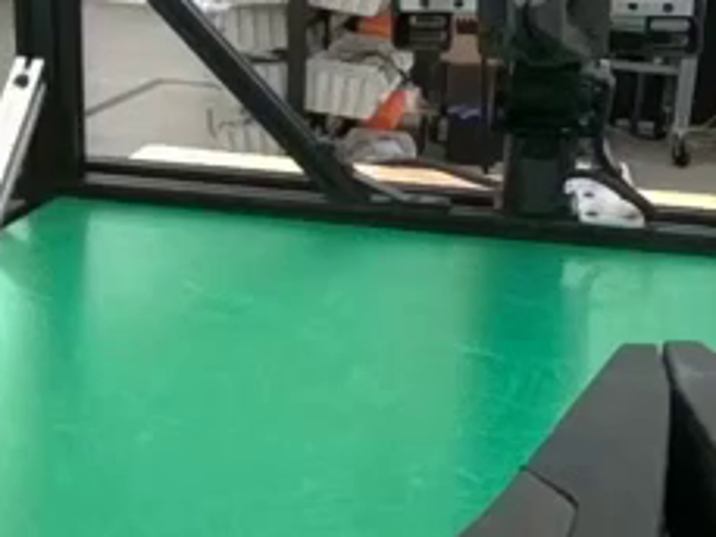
Say the depth of pixel x=523, y=404. (in metres) Tell me briefly. From the lens, pixel x=523, y=404 is about 0.502 meters away.
Looking at this photo, would you say pixel x=60, y=313 is nearer to the camera than pixel x=298, y=173? yep
I'd like to know the distance between pixel x=608, y=522 and pixel x=226, y=338. (in metres) Tell me briefly. Between pixel x=608, y=522 and pixel x=226, y=338, the distance is 0.509 meters.
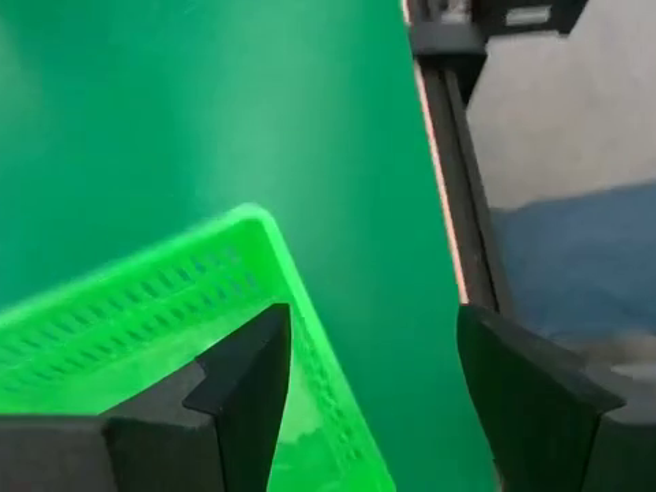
Say the depth of pixel x=398, y=182. (in metres) Tell me briefly. From the lens, pixel x=398, y=182 is about 0.228 meters away.
Looking at this photo, would you say pixel x=403, y=405 is nearer to the camera than pixel x=36, y=192? yep
I'd like to know the distance between pixel x=386, y=390 and pixel x=391, y=36. (in metres) Tell me briefly. Between pixel x=386, y=390 and pixel x=391, y=36, the distance is 0.205 meters.
